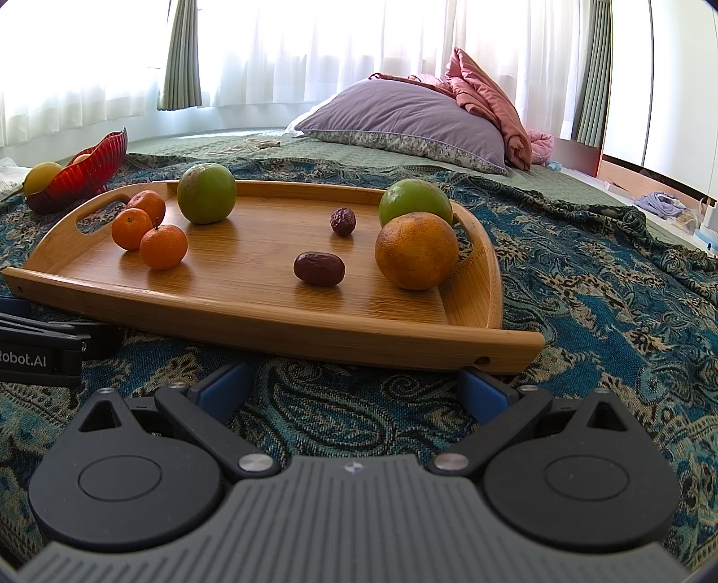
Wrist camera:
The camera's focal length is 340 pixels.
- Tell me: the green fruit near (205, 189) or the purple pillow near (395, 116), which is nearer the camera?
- the green fruit
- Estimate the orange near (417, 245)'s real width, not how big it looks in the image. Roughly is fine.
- 0.05 m
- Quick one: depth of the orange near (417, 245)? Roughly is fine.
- 0.18 m
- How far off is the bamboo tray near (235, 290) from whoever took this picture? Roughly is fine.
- 0.20 m
